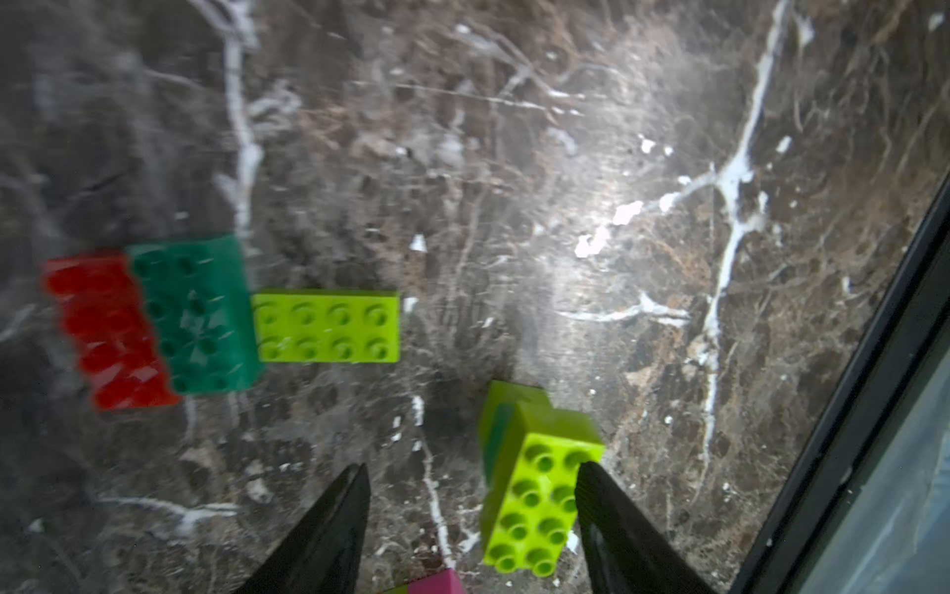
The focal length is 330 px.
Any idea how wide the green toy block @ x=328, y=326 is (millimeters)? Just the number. 32
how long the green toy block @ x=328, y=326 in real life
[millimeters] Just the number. 63
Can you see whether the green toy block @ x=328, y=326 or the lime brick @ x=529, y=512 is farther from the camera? green toy block
